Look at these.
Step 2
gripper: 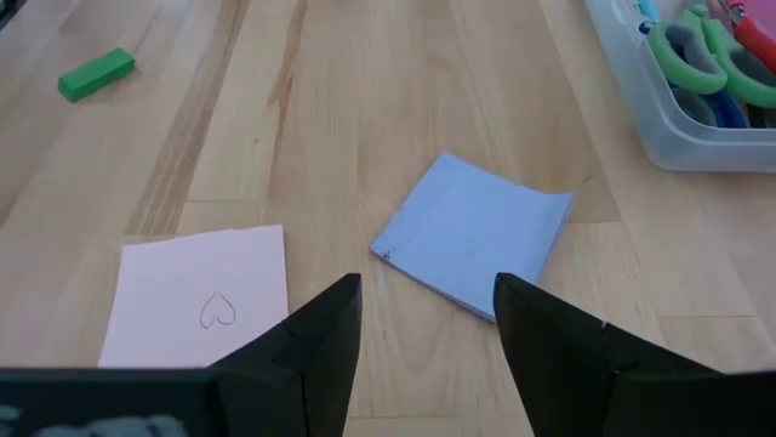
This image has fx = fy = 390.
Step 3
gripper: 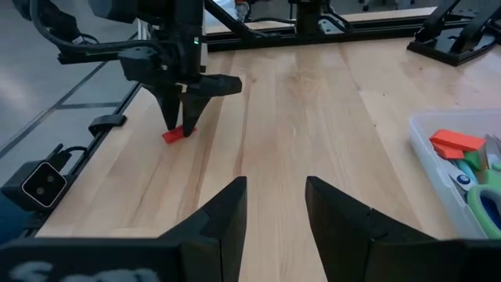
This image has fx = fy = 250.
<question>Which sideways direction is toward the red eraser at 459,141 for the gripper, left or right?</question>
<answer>right</answer>
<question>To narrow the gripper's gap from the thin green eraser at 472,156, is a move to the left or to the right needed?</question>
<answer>right</answer>
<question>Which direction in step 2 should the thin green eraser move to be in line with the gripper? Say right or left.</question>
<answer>right</answer>
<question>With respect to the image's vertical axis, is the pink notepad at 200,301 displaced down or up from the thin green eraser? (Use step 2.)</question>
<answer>down</answer>
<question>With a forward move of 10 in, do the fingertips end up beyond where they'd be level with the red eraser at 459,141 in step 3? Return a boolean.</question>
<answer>True</answer>
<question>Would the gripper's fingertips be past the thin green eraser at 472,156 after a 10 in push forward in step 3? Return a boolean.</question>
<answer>True</answer>
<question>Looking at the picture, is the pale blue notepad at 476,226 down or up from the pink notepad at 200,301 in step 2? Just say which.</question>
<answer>up</answer>
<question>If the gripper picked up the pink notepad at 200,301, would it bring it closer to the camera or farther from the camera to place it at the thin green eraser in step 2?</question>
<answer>farther</answer>
